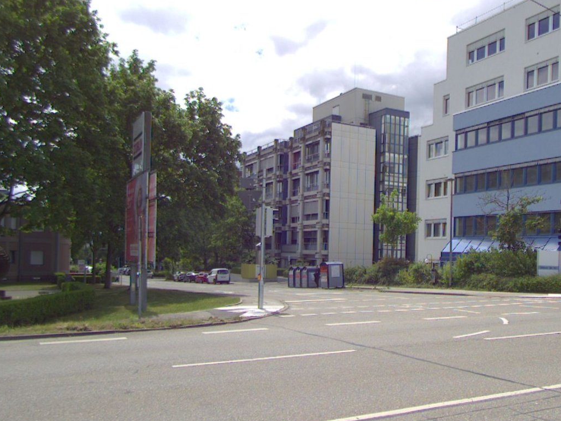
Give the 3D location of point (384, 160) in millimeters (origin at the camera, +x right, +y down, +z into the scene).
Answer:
(14074, -6377, 72773)

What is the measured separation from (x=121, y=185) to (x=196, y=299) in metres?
8.02

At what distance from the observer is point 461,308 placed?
1564 centimetres

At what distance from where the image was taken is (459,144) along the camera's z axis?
153 ft

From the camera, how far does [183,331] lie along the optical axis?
10692mm

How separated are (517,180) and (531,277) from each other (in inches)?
583

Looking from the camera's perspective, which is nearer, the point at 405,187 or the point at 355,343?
the point at 355,343

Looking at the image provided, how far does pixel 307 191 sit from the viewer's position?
69.0 metres

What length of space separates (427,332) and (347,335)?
1677 mm

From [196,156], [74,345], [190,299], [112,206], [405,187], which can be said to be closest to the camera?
[74,345]

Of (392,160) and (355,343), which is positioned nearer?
(355,343)

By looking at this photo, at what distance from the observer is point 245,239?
260 feet

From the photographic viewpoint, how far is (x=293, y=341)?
30.4ft

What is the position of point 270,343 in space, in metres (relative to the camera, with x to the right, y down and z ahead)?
(-0.17, 2.16, 9.01)

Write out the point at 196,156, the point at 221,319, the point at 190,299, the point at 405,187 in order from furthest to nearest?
the point at 405,187
the point at 196,156
the point at 190,299
the point at 221,319

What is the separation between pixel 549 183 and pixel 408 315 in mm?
29777

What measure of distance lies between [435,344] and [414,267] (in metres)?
27.9

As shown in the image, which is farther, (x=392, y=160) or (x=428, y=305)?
(x=392, y=160)

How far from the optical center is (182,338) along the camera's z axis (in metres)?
9.72

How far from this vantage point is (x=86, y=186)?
2144cm

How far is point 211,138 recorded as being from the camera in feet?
92.8

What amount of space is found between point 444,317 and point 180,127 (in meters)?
17.0

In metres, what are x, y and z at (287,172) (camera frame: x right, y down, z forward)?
(0.99, -5.03, 75.09)
